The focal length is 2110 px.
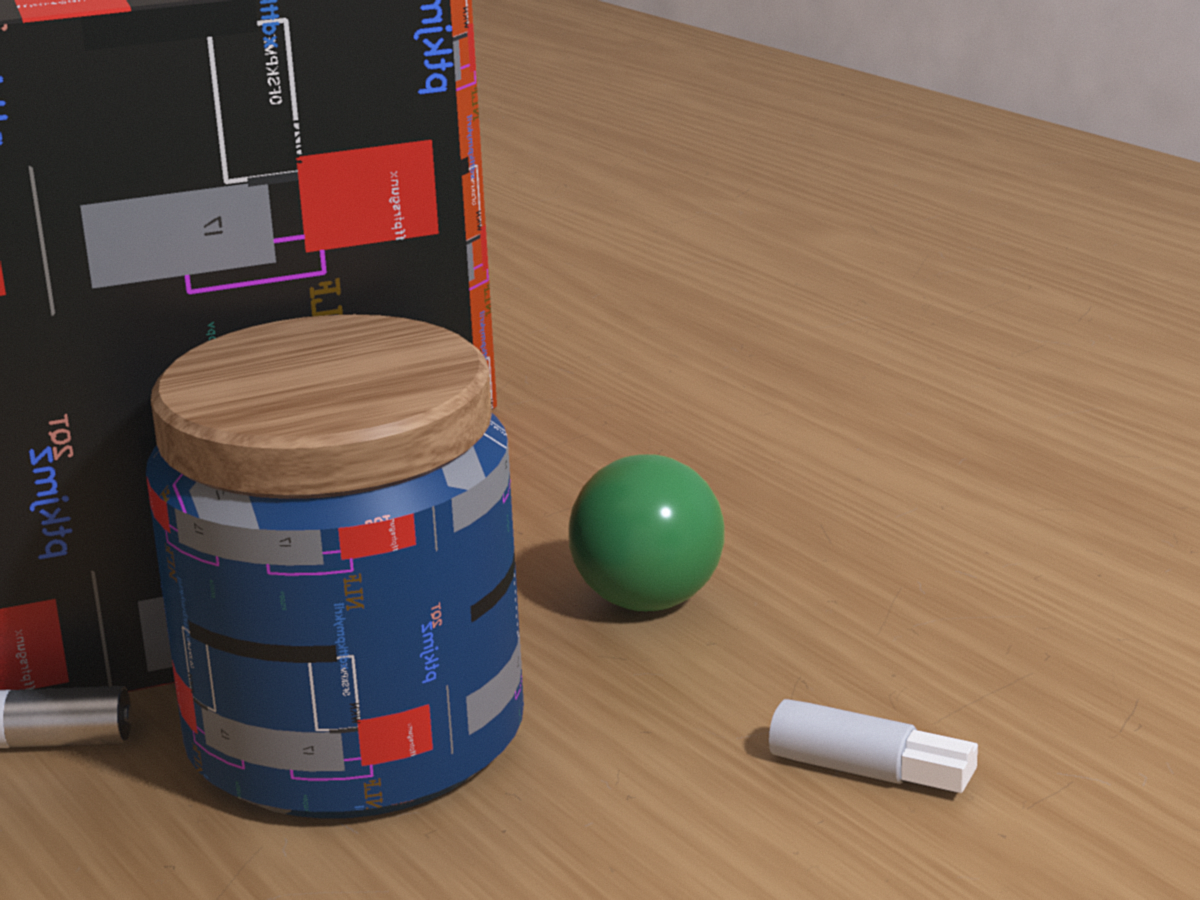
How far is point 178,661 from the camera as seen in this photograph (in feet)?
1.626

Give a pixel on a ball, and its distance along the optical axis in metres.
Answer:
(646, 532), 0.556 metres

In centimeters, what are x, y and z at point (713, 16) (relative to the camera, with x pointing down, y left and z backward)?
(-24.6, -6.4, -119.8)

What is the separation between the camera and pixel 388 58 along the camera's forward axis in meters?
0.508

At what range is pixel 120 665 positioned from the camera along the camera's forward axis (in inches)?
21.53

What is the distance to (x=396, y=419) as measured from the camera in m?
0.460

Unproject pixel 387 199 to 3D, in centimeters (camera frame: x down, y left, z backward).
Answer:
(-6.2, 5.3, -52.2)

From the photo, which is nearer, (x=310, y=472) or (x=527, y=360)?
(x=310, y=472)

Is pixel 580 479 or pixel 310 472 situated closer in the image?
pixel 310 472

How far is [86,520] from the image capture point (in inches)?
20.81

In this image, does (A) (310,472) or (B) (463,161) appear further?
(B) (463,161)

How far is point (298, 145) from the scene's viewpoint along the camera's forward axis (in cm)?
50.9

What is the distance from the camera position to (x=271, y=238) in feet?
1.693

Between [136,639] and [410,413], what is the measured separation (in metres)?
0.128

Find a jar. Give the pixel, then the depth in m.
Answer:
(337, 563), 0.461 m

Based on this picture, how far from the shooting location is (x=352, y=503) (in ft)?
1.508

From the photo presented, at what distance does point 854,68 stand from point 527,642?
2.032 ft

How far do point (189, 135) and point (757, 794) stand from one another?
8.10 inches

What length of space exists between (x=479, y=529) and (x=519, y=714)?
60mm
